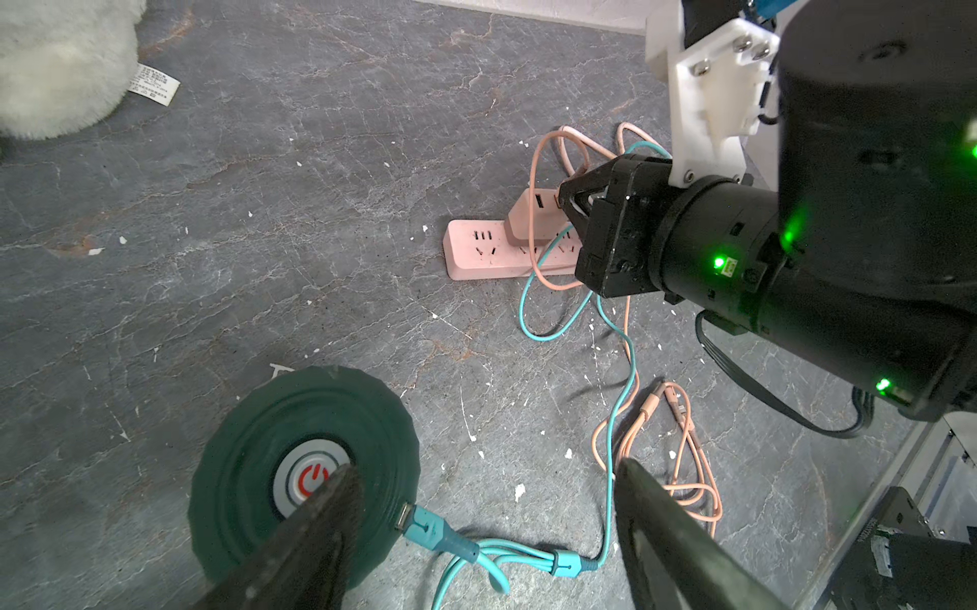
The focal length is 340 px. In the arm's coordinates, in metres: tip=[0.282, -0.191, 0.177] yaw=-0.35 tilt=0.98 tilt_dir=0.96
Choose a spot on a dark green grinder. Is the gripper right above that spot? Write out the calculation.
Dark green grinder: pixel (302, 476)
Spot straight below the gripper: (401, 478)
Offset right in the image ≈ -0.052 m
Offset up in the image ≈ 0.002 m
Image right, in the arm's axes = (cos(yaw), sin(yaw)) = (cos(-0.35), sin(-0.35)) = (0.939, -0.343)
Image up, in the arm's axes = (-sin(yaw), cos(yaw)) = (0.343, 0.939)
Move = offset right × image right + offset up × image up = -0.052 × (0.939, -0.343) + 0.002 × (0.343, 0.939) = (-0.048, 0.020) m
Goal = tip + move = (0.282, -0.191) + (-0.048, 0.020) = (0.234, -0.171) m
Length of the move = √((-0.048)² + 0.020²) = 0.052 m
Lined up (within 0.02 m)? 0.052 ≥ 0.02, so no
